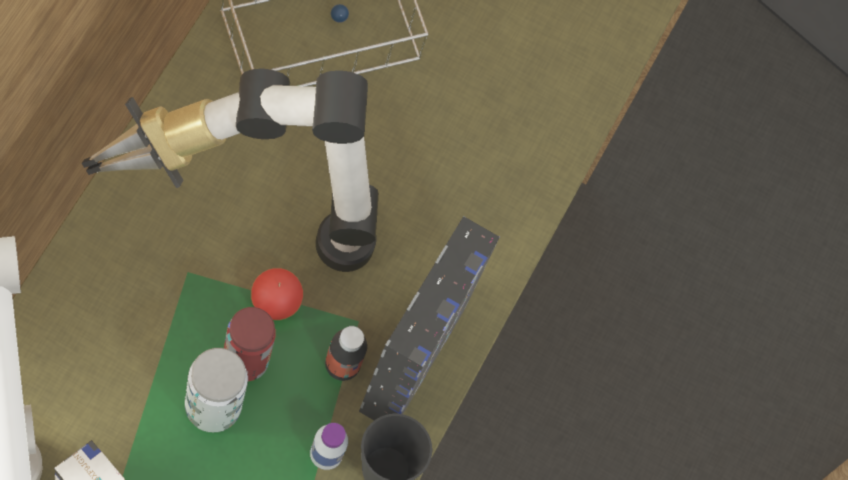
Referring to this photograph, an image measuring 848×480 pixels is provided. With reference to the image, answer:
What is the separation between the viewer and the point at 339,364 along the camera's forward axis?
108.34 inches

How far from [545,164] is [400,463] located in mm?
487

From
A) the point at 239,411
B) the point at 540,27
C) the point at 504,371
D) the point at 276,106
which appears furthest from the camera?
the point at 504,371

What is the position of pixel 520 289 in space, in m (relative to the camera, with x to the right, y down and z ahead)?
(0.132, 0.068, 2.894)

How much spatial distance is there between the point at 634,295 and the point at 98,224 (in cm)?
139.1

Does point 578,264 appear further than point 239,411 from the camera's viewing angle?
Yes

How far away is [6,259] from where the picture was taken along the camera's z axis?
86.59 inches

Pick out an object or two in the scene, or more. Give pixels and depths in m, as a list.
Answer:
- ball (339, 13): 2.981 m
- box (429, 320): 2.559 m

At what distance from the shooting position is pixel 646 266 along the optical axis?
3.974 meters

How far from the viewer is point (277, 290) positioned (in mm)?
2775

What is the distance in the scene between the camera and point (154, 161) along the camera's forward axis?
2631 millimetres

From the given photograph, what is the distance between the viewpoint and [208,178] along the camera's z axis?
9.472ft

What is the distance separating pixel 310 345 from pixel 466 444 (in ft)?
3.368

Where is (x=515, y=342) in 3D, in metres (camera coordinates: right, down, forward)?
(0.168, 0.188, 3.880)

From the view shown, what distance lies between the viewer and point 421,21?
2.933 m

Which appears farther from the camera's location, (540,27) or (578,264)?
(578,264)

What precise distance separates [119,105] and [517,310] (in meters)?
0.856

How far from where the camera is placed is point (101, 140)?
11.588ft
